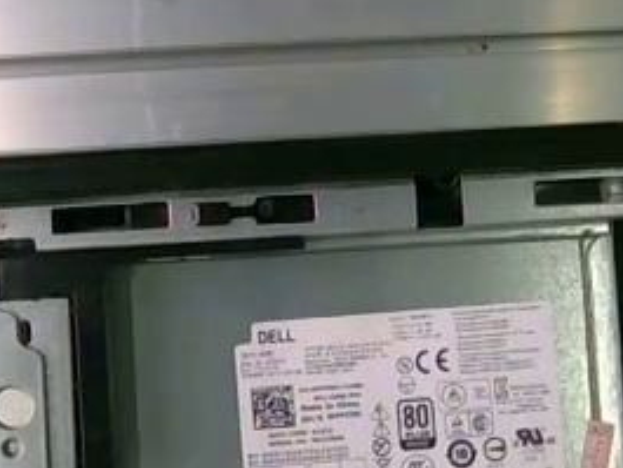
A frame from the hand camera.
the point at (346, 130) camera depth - 39 cm
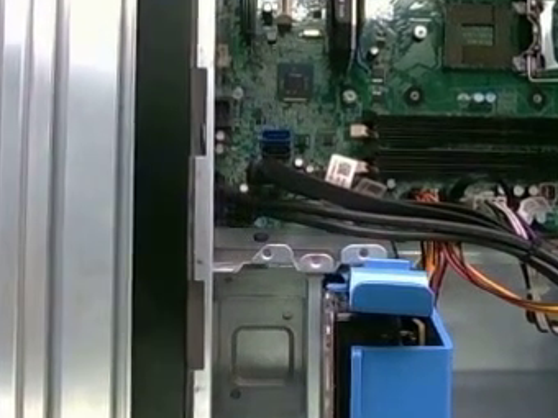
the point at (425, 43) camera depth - 39 cm
